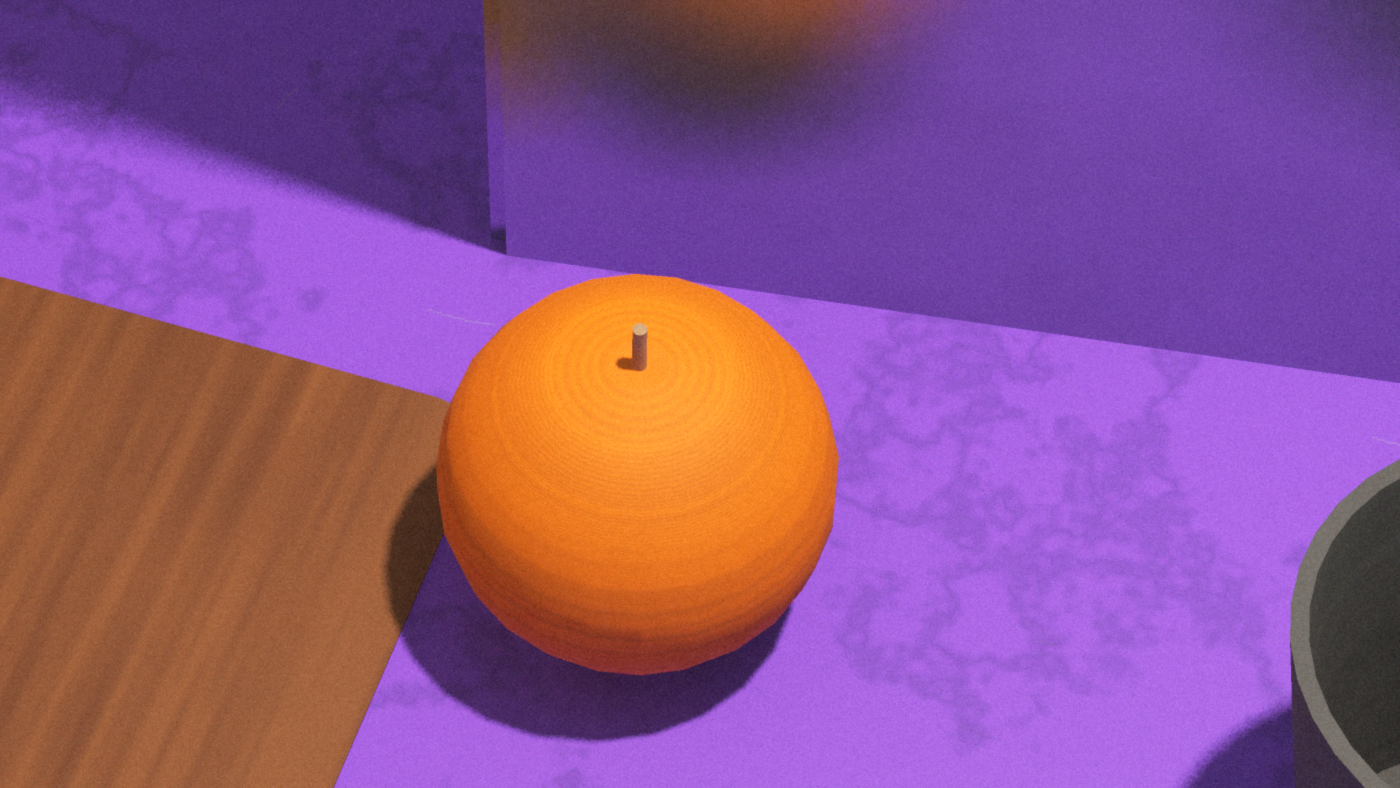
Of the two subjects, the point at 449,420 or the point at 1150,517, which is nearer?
the point at 449,420

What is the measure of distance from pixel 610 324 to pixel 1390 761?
0.513ft

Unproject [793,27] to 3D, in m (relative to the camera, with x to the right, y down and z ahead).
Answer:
(0.016, -0.064, 0.723)

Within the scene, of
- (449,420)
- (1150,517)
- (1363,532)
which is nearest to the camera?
(1363,532)

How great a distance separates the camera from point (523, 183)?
2.531 ft

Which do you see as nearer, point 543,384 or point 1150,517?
point 543,384

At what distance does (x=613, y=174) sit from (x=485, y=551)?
94 mm

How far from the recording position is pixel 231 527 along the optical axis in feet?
2.466

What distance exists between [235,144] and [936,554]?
16.3cm

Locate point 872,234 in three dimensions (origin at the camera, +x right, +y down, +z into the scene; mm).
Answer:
(32, -30, 767)

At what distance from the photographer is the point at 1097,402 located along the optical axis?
773 millimetres

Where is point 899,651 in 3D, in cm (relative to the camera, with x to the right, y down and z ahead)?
(3.6, 4.6, 74.0)

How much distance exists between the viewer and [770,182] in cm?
75.9

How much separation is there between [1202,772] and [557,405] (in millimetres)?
133

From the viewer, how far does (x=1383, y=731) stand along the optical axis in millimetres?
714

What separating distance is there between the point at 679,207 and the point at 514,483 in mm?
94

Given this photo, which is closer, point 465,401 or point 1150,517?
point 465,401

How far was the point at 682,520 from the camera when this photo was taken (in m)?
0.689

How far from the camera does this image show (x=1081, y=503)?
29.89 inches

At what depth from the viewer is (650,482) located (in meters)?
0.688

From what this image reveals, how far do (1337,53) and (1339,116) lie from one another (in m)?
0.016

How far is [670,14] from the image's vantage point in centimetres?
72.6

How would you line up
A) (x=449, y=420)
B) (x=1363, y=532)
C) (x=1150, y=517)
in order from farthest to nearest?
(x=1150, y=517) > (x=449, y=420) > (x=1363, y=532)
